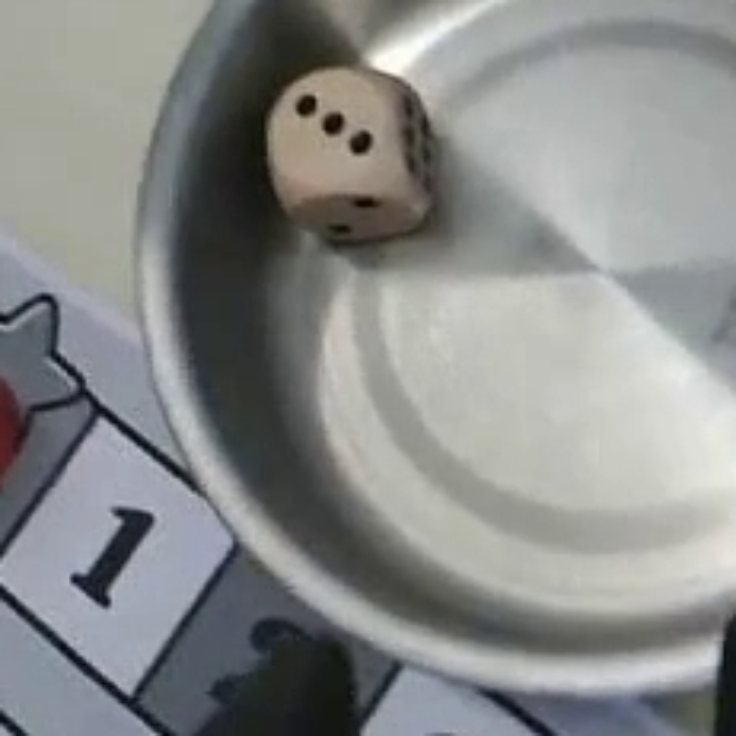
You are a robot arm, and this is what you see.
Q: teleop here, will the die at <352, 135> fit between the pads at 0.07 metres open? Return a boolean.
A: true
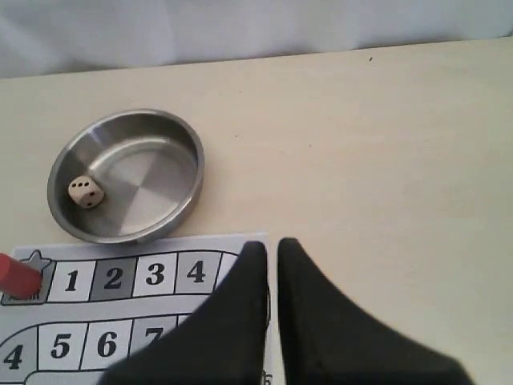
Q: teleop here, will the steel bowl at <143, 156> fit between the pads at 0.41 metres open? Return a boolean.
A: true
